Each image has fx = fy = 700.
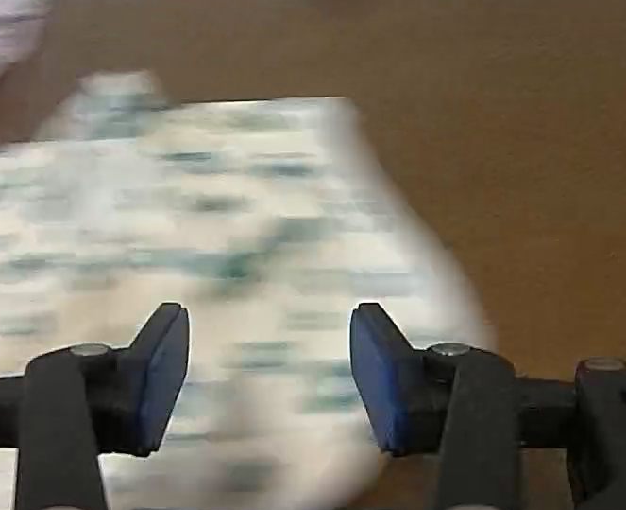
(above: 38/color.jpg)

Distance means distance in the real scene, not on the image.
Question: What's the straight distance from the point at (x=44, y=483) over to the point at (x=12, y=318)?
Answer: 9.6 in

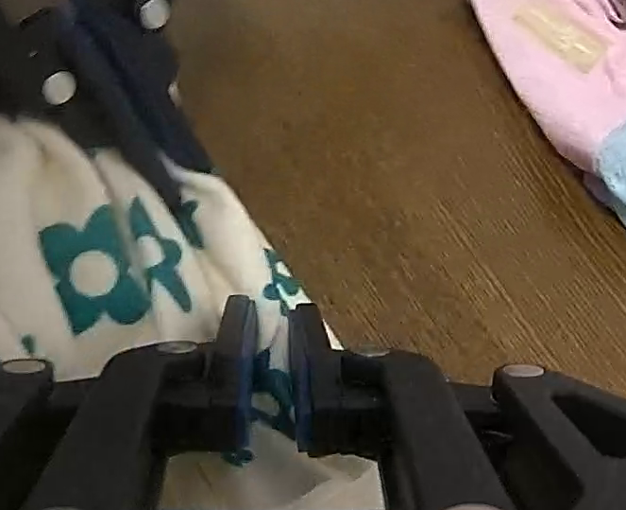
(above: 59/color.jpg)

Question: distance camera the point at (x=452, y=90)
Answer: 11.0 in

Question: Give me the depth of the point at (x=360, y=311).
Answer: 7.9 in

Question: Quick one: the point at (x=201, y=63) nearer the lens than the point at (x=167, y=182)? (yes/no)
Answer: no

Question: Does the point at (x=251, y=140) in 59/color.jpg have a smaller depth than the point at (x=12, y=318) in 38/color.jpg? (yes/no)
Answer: yes

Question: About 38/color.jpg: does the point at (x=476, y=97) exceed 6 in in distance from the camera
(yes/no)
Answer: yes

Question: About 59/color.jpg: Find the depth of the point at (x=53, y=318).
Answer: 5.1 in

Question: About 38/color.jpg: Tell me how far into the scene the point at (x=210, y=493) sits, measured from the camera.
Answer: 7.7 in

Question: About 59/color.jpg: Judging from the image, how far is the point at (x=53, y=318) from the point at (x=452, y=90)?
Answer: 7.9 in

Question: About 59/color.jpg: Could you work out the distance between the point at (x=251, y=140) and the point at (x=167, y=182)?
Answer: 2.3 in

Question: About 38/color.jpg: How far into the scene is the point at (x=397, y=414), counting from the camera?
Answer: 3.9 in

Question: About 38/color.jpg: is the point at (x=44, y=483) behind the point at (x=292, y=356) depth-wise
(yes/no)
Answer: no

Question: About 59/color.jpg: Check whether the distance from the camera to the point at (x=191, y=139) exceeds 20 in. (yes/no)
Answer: no

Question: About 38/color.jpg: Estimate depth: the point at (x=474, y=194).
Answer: 11.2 in

